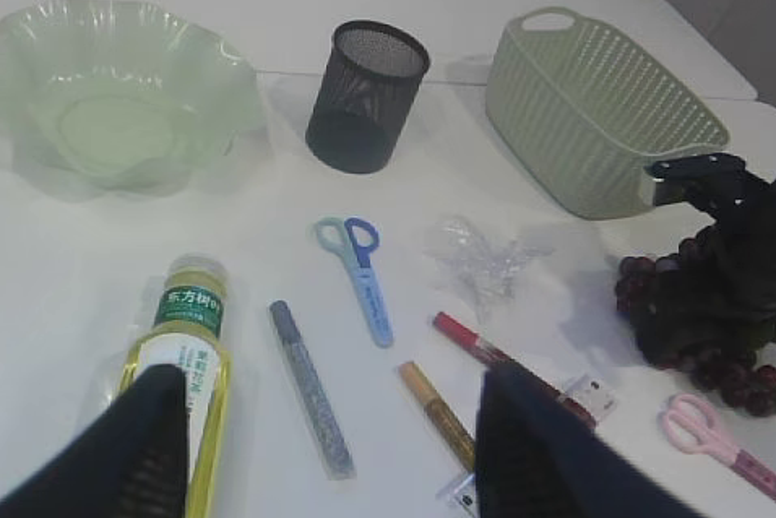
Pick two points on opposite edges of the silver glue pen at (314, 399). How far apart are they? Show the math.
Real size ≈ 12.7 cm
Edges: (278, 300), (343, 477)
Apparent size = √((343 - 278)² + (477 - 300)²) = 189 px
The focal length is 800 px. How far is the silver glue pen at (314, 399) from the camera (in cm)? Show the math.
Distance from the camera = focal length × real size / apparent size = 800 × 12.7 / 189 = 53.8 cm
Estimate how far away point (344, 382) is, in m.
0.53
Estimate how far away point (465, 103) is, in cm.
81.5
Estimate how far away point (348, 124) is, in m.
0.66
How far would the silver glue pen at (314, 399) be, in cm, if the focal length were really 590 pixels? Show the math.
Distance from the camera = focal length × real size / apparent size = 590 × 12.7 / 189 = 39.6 cm
